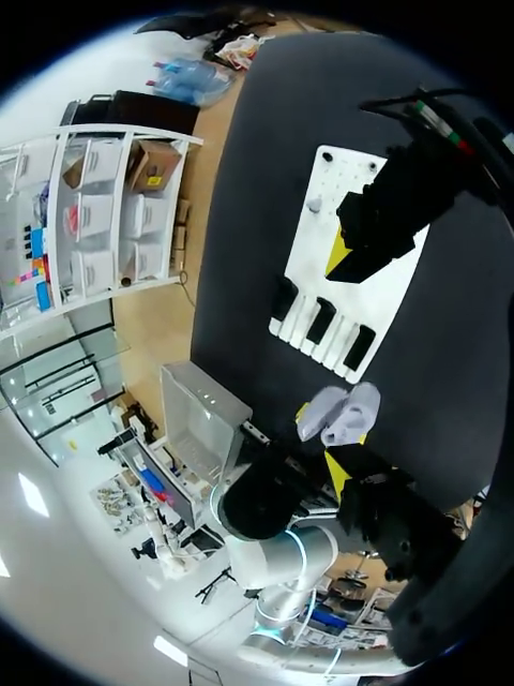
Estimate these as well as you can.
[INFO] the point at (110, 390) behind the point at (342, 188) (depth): 354.2 cm
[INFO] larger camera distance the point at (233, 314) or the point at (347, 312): the point at (233, 314)
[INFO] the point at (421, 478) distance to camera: 25.3 cm
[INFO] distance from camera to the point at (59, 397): 278.4 cm
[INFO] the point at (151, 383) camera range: 283.6 cm
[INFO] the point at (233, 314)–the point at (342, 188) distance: 27.8 cm
